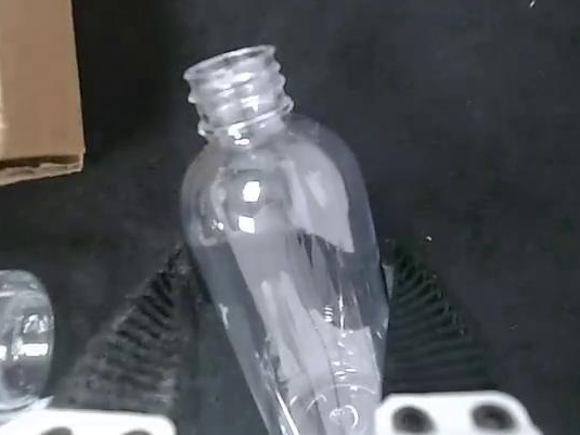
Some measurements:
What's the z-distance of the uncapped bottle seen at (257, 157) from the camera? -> 11.7 centimeters
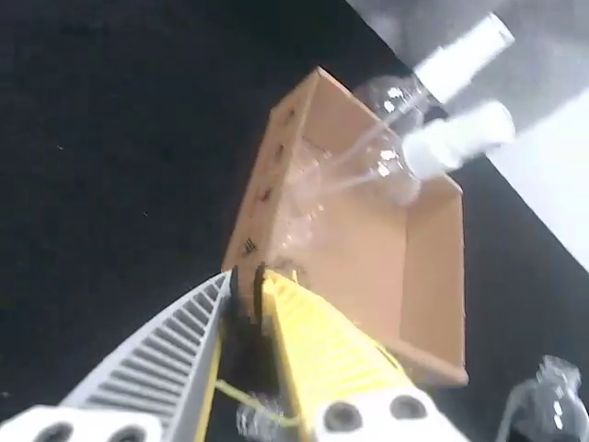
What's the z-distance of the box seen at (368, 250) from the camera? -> 32.3 centimeters
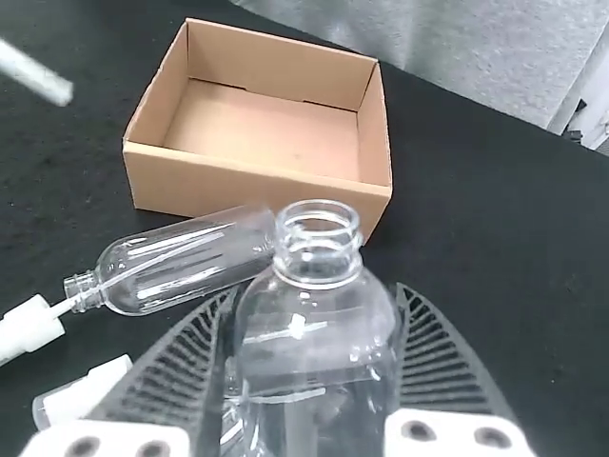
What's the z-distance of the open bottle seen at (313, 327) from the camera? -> 10.4 centimeters
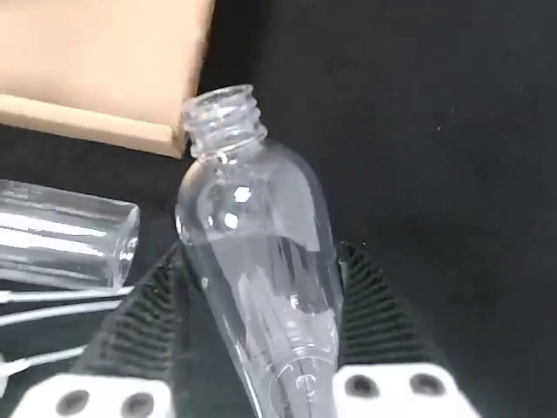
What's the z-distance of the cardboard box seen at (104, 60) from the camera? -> 19.8 centimeters
